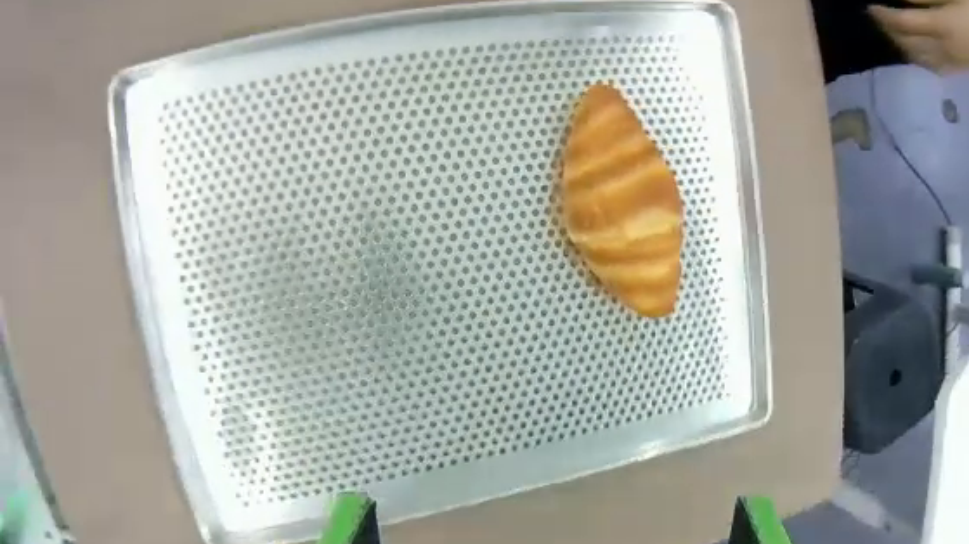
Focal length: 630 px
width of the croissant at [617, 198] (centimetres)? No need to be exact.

~7 centimetres

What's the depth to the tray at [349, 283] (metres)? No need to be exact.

~0.36 metres

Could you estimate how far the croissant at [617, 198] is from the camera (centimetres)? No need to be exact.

~35 centimetres

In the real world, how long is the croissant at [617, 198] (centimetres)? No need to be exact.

~14 centimetres

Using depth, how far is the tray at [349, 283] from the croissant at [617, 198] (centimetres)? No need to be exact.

~16 centimetres

